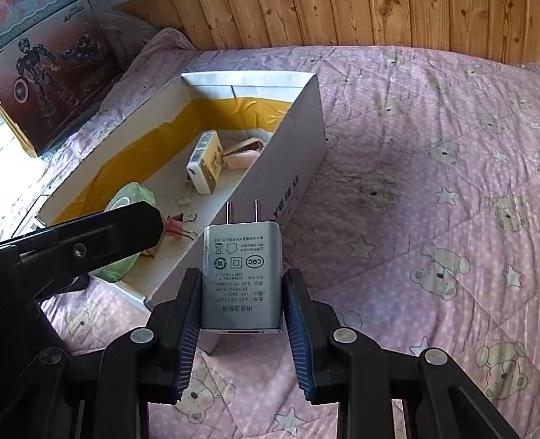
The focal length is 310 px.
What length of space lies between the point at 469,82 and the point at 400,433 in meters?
0.58

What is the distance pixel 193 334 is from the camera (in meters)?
0.09

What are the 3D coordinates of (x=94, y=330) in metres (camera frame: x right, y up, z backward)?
(-0.204, -0.137, -0.308)

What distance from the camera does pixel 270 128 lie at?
0.43 m

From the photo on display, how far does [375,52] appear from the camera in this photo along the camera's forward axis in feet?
1.86

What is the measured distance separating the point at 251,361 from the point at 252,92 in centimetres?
32.6

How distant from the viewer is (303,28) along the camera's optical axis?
64.5 cm

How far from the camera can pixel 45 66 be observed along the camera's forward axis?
0.62m

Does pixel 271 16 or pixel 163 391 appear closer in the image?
pixel 163 391

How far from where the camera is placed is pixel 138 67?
76.2 cm

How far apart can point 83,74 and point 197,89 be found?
0.63 metres

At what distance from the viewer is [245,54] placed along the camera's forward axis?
717mm

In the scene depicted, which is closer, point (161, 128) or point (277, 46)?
point (161, 128)

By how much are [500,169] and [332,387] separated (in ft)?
1.33

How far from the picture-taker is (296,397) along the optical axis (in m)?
0.23

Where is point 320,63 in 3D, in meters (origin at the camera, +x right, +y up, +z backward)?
(0.113, 0.332, -0.599)

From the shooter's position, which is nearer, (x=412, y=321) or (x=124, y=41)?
(x=412, y=321)

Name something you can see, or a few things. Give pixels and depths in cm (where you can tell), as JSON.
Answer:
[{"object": "tape roll", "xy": [143, 193]}, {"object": "grey plug adapter", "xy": [241, 276], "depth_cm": 11.2}]
